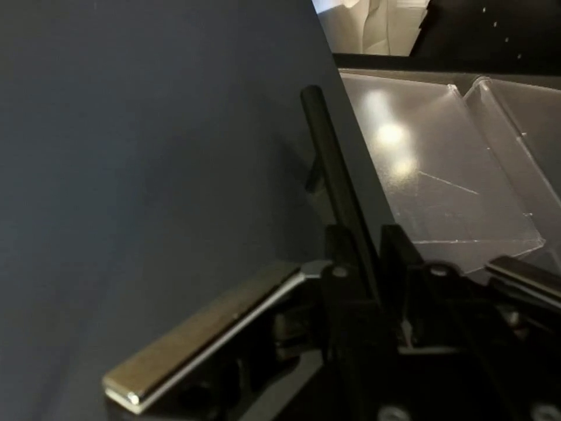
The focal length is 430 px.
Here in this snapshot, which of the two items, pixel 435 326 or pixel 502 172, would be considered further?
pixel 502 172

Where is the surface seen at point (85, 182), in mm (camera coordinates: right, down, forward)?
(-93, -14, 209)

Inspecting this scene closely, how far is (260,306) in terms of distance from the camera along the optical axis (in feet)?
0.360

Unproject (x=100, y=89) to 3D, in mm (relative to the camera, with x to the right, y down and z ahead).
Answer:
(-102, -68, 246)

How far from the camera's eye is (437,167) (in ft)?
1.043

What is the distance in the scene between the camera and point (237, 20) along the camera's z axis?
308 mm

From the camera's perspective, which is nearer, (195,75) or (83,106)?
(83,106)

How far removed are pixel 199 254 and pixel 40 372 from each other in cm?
7.4

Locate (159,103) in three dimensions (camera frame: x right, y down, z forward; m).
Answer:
(-0.069, -0.061, 0.248)

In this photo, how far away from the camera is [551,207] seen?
308 mm

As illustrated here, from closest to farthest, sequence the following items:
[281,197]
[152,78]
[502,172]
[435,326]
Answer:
[435,326] < [281,197] < [152,78] < [502,172]

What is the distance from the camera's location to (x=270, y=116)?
257mm

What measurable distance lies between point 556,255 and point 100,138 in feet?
1.020

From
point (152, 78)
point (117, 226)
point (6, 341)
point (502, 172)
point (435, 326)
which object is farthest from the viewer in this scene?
point (502, 172)

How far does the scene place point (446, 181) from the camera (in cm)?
31.2

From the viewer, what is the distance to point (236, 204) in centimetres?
21.6

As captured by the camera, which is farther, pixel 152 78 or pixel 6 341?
pixel 152 78

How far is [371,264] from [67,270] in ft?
0.412

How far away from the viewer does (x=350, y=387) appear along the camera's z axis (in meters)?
0.075

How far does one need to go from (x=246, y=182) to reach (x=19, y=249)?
0.105 metres

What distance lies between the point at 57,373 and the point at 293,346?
0.096 m

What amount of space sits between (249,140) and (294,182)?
0.037 meters

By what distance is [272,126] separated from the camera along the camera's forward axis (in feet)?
0.828
